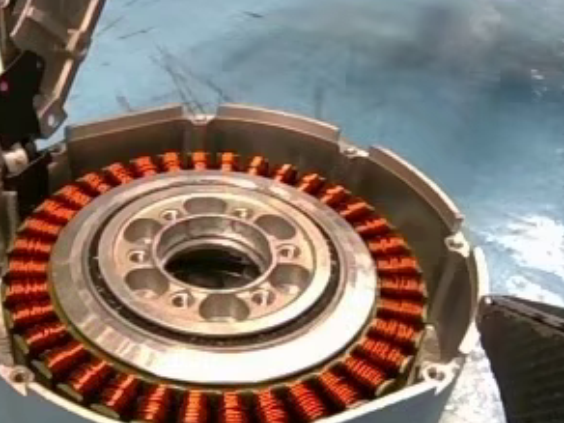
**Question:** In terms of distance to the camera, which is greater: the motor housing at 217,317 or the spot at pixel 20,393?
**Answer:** the motor housing at 217,317

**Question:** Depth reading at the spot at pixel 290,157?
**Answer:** approx. 7.0 inches

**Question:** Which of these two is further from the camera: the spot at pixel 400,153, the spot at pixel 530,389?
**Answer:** the spot at pixel 400,153

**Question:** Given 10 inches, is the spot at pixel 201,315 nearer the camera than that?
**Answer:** yes

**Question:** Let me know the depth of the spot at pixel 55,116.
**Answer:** approx. 6.1 inches

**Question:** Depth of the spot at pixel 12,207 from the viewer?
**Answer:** approx. 5.9 inches

